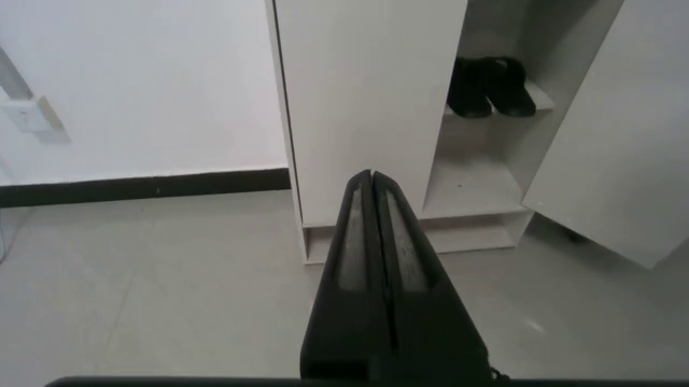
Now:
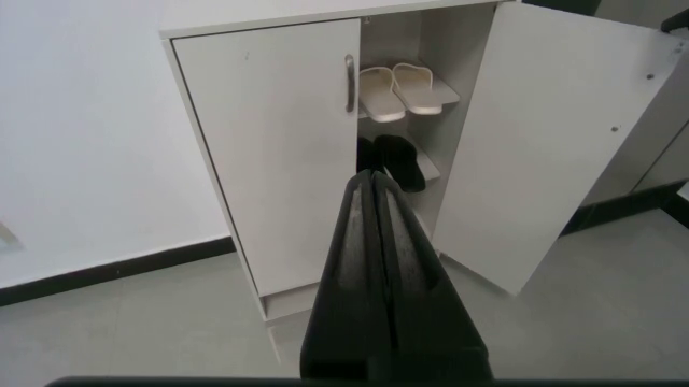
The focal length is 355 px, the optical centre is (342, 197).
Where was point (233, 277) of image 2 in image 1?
[280, 215]
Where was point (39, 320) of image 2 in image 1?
[73, 225]
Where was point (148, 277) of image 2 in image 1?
[187, 202]
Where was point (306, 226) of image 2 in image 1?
[378, 129]
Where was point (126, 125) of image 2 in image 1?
out of view
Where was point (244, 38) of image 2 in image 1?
out of view
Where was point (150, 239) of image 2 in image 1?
[195, 155]
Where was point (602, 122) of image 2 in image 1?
out of view
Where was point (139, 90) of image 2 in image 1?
out of view
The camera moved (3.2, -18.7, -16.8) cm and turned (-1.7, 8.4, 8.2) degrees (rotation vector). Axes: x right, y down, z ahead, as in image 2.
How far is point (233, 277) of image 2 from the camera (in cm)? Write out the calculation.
Match in image 1: (280, 215)
Lens distortion: small
Without the rotation = (280, 215) rotated by (1.7, -8.4, -8.2) degrees = (227, 218)
Shift in y = 218 - 277 = -59 px
Pixels from centre = 218 - 197 = 21 px
Depth = (focal length · move down - pixels from centre · move ahead) / shift = (355 · (-18.7) - 21 · (-16.8)) / (-59) = (-6638.5 - (-352.8)) / (-59) = -6285.7 / (-59) = 106.5 cm
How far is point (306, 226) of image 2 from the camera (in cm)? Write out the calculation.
Match in image 1: (378, 129)
Lens distortion: small
Without the rotation = (378, 129) rotated by (1.7, -8.4, -8.2) degrees = (315, 117)
Shift in y = 117 - 226 = -109 px
Pixels from centre = 117 - 197 = -80 px
Depth = (focal length · move down - pixels from centre · move ahead) / shift = (355 · (-18.7) - (-80) · (-16.8)) / (-109) = (-6638.5 - 1344) / (-109) = -7982.5 / (-109) = 73.2 cm
